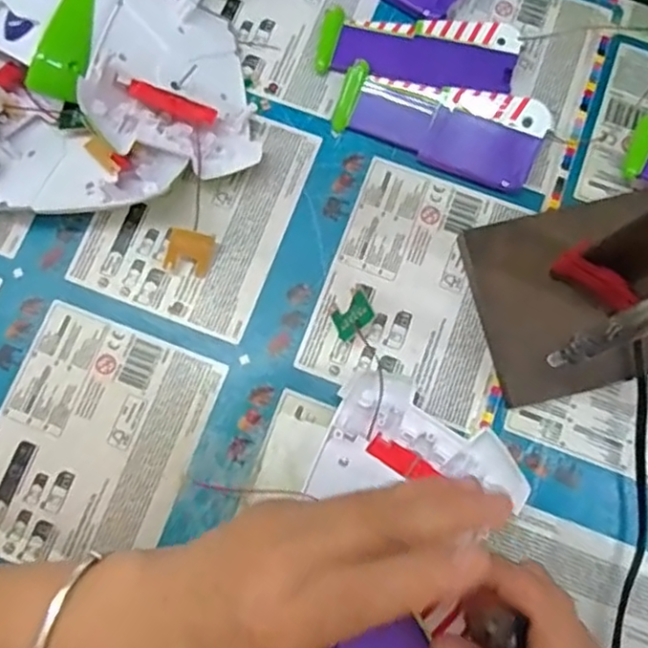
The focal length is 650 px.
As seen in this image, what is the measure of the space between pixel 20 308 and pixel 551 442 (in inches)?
12.06

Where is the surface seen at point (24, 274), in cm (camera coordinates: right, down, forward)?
(-17.3, -2.9, 37.3)

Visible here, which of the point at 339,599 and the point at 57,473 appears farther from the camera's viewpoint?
the point at 57,473

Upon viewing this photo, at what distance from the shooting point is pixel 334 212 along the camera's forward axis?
1.244ft

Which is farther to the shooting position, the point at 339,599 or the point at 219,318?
the point at 219,318

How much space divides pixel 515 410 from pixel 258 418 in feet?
0.464

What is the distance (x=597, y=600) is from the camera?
0.351 meters

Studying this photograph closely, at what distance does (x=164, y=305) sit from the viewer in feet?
1.223

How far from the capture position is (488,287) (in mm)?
362

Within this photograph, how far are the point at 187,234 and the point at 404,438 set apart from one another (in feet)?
0.537

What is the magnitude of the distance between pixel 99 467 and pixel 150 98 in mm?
202

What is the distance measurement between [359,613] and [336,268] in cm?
19.9

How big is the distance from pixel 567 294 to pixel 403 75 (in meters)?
0.159

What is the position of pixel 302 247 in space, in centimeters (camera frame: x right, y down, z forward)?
(-1.3, -4.6, 37.6)

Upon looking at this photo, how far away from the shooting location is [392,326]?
1.215 ft

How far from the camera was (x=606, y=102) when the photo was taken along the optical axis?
38.4 centimetres

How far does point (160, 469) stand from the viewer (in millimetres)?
358

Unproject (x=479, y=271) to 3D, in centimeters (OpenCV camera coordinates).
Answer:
(8.7, -3.0, 36.3)

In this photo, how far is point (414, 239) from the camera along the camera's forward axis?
37.6 cm

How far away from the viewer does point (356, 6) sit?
0.396 m

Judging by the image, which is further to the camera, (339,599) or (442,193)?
(442,193)
